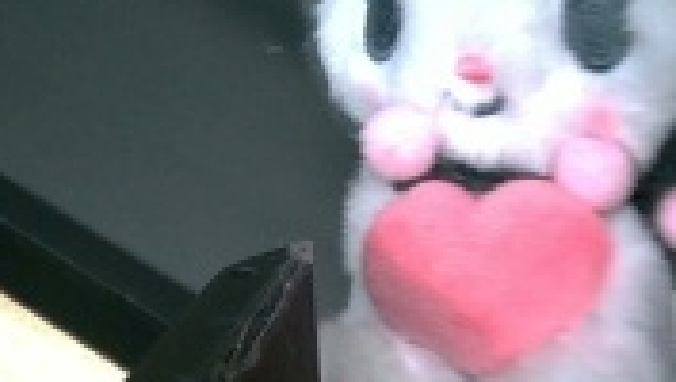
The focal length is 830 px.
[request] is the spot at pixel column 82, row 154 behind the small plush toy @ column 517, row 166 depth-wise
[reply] yes
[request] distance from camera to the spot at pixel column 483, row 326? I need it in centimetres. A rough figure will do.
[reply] 10 centimetres
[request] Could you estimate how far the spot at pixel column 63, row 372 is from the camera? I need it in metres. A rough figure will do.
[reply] 0.17 metres
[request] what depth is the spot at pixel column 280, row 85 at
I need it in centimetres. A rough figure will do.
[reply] 17 centimetres
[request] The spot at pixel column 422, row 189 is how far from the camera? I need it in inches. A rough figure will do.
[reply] 4 inches
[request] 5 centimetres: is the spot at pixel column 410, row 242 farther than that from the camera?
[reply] yes
